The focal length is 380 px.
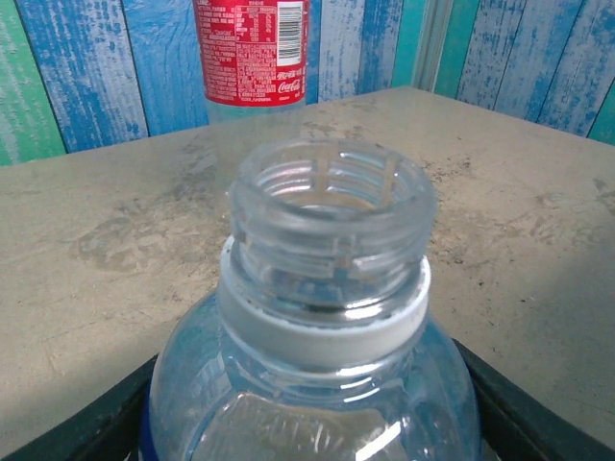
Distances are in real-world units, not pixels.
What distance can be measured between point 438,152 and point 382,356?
438 millimetres

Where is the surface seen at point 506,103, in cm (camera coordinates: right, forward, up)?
(35.7, 67.1, 23.1)

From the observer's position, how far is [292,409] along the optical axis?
0.068 meters

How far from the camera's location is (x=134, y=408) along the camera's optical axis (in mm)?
67

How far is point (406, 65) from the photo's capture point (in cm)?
73.8

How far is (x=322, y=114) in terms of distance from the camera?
1.860 feet

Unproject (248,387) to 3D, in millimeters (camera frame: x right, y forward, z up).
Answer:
(-12, 71, -30)

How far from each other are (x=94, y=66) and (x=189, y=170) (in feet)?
0.534

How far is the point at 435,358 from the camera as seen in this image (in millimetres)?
77

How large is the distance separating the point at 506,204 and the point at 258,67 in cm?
27.7

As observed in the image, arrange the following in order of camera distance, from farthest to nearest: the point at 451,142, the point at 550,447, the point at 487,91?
the point at 487,91 → the point at 451,142 → the point at 550,447

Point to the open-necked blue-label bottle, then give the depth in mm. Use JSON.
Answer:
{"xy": [317, 384], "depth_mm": 71}

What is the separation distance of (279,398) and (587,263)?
0.319 metres

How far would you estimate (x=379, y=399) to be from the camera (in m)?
0.070

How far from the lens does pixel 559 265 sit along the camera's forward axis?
290 millimetres

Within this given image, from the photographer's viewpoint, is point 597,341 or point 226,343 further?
point 597,341

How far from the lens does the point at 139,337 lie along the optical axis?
215 mm

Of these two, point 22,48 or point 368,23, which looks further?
point 368,23
